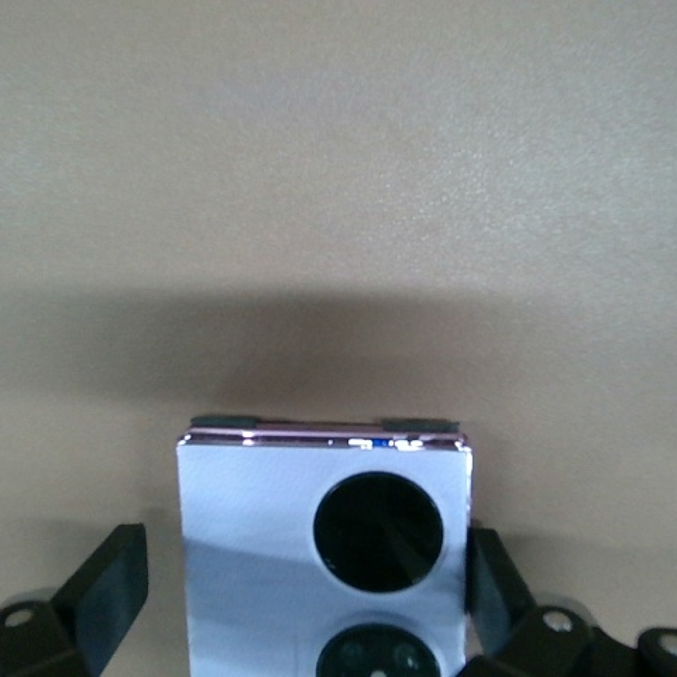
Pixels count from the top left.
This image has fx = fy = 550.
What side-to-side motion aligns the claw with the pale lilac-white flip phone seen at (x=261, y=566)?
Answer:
12 millimeters left, approximately.
